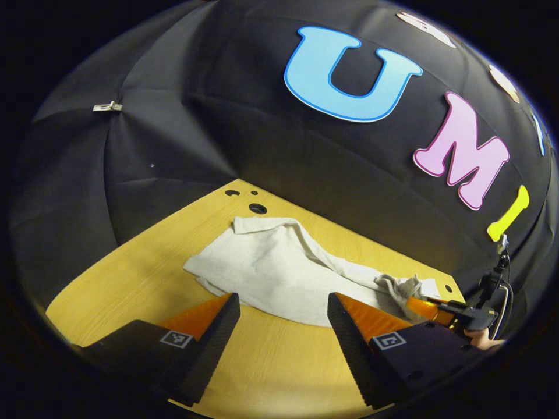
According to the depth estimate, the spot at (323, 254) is 16.3 inches from the camera.
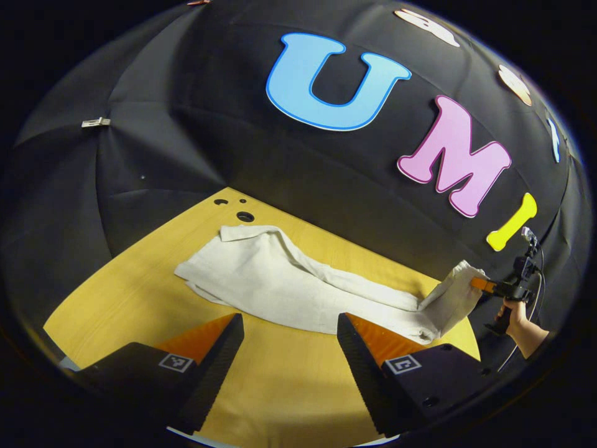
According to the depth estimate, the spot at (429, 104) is 13.0 inches from the camera.
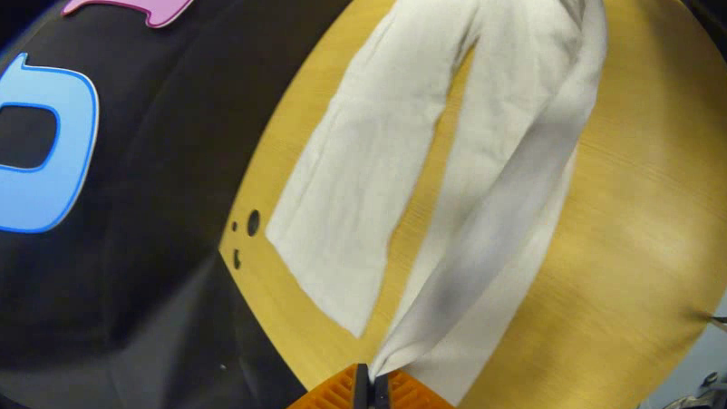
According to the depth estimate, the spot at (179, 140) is 17.5 inches from the camera.
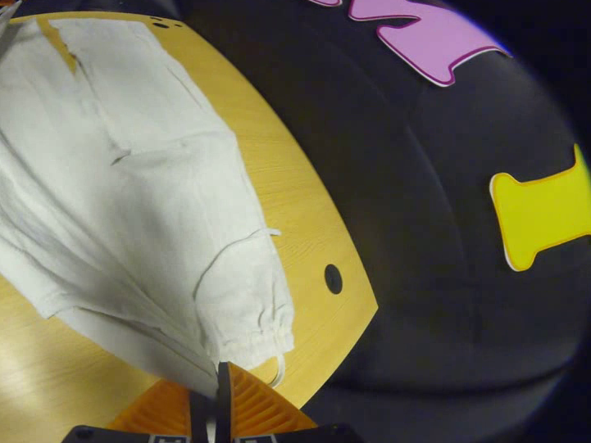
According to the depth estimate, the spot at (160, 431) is 2.0 inches from the camera.
